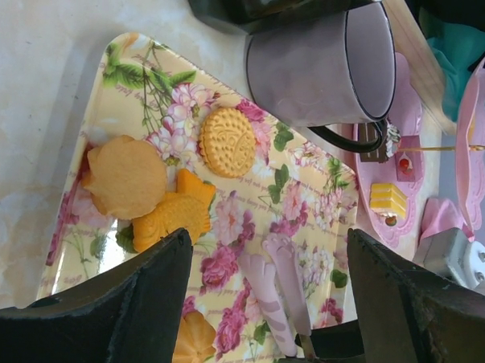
In pixel coordinates, is x of the round yellow biscuit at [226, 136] minus x of the pale tan snack at [124, 181] positive or negative?

positive

Would pulling the round yellow biscuit toward the pale tan snack at [124, 181] mean dragging it to the left in the image?

yes

